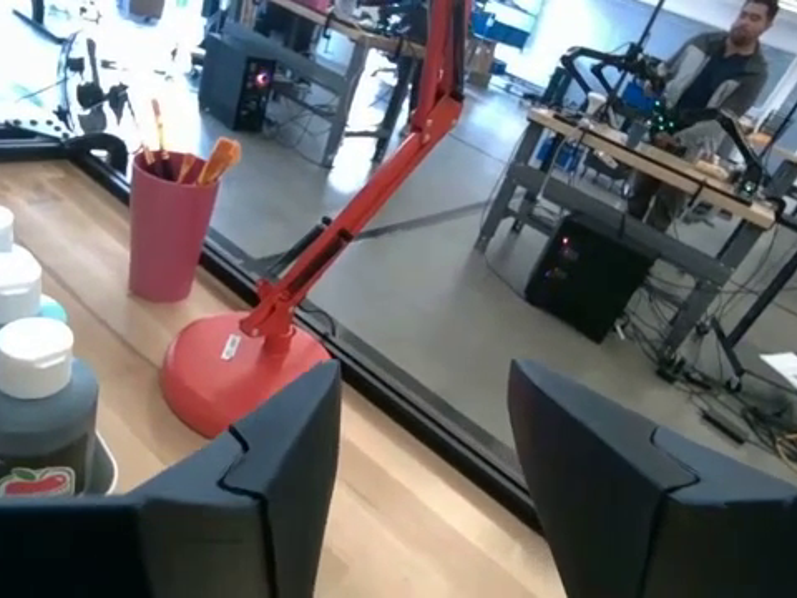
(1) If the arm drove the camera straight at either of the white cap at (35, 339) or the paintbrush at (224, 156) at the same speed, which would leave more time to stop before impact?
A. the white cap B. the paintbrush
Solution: B
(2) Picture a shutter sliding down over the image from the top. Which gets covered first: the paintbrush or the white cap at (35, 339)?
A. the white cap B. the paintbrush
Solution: B
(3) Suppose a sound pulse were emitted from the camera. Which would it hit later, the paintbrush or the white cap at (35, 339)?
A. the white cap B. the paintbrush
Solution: B
